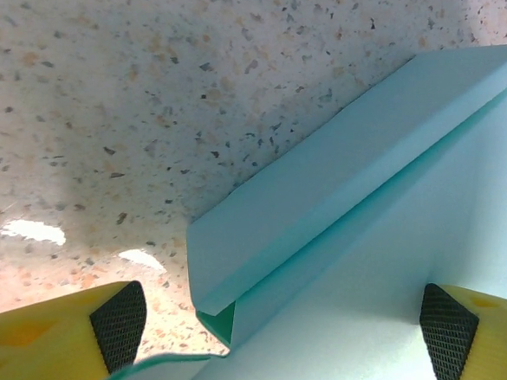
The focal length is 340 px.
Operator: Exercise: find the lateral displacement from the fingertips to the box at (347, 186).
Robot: 15mm right
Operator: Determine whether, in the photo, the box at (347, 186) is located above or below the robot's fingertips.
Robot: above
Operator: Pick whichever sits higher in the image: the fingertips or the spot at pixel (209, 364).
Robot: the fingertips
